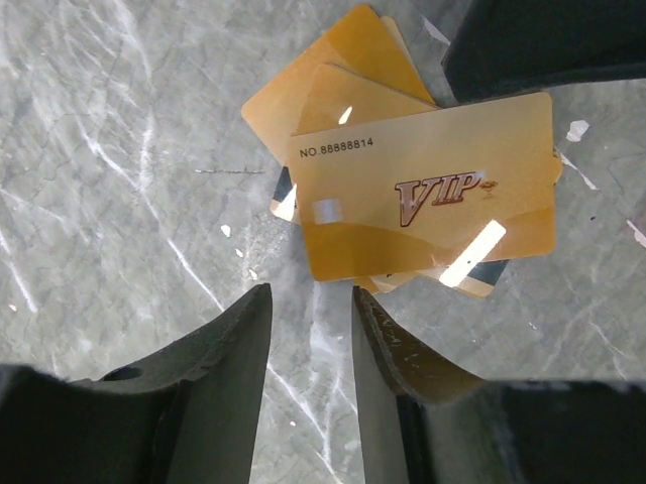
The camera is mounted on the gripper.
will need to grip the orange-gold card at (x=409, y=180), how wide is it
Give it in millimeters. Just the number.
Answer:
55
